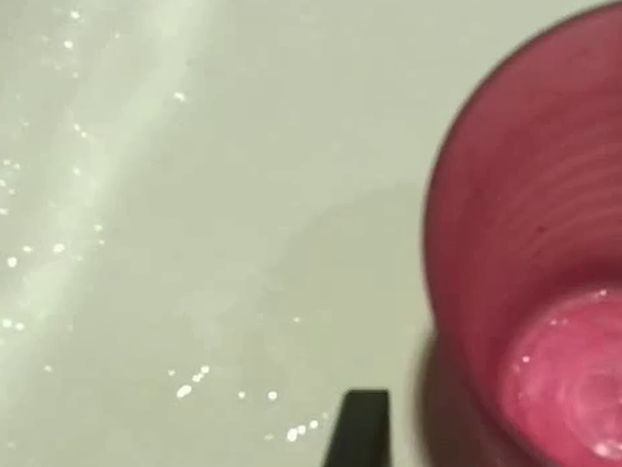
[request] How far from the camera would you say the surface at (244, 215) is? Tell me briefly.
[reply] Somewhere near 8.7 inches.
[request] Depth to the surface at (303, 321), please. Tell me briefly.
[reply] The depth is 8.2 inches.
[request] Need depth of the surface at (600, 466) from the camera. Tell me briefly.
[reply] That's 7.2 inches.
